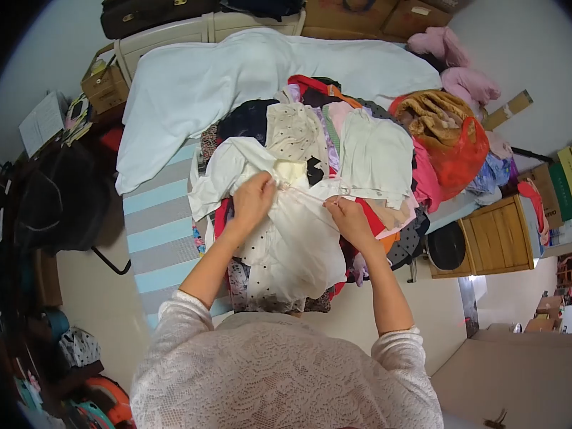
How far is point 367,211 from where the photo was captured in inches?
27.42

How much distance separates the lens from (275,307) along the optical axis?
69.5cm

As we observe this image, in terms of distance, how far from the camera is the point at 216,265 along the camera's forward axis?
0.389 m

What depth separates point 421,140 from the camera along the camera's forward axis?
70.4cm

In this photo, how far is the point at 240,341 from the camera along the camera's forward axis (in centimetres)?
26.7

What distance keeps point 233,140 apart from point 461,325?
2.265 m

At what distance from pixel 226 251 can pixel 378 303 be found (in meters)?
0.304

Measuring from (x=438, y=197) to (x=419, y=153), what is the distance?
218 mm

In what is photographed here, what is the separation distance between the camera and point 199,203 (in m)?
0.716

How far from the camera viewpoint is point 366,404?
0.550 feet

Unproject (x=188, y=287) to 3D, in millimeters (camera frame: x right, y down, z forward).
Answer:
(-183, 132, 363)

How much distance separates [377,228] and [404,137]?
328 millimetres

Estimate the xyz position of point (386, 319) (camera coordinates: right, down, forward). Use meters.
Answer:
(0.181, 0.193, 0.339)

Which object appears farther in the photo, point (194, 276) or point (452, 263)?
point (452, 263)

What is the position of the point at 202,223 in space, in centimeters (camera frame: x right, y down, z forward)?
(-29.6, 2.8, 73.7)

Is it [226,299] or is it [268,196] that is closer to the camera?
[268,196]

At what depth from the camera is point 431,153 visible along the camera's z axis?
0.696 meters

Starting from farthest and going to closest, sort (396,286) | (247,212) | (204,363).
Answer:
(247,212) → (396,286) → (204,363)

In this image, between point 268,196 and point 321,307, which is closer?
point 268,196

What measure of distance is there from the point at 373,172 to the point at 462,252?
930mm

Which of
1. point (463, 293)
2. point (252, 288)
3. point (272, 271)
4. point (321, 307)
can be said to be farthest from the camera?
point (463, 293)

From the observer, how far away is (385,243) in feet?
2.355

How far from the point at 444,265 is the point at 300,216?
3.391 ft
